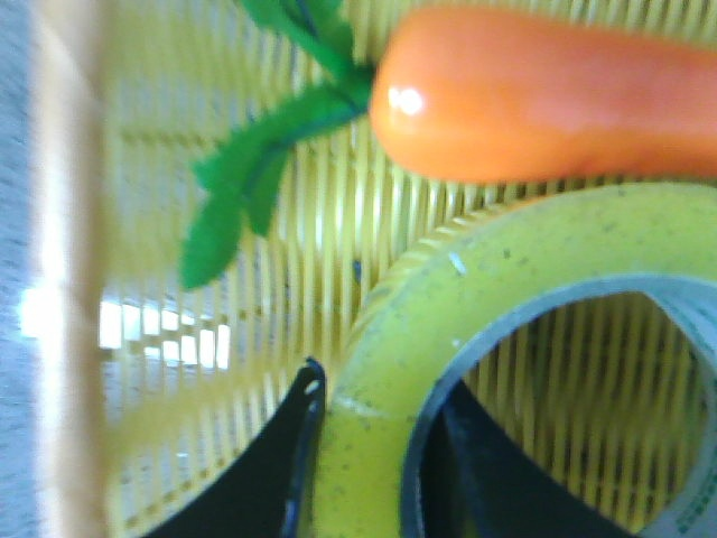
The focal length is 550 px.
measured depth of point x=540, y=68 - 5.0 inches
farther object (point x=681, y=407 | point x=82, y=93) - point x=681, y=407
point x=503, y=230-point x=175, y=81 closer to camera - point x=503, y=230
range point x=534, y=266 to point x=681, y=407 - 4.6 inches
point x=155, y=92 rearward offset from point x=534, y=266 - 1.5 inches
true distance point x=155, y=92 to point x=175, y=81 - 0.2 inches
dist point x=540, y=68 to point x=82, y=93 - 3.9 inches
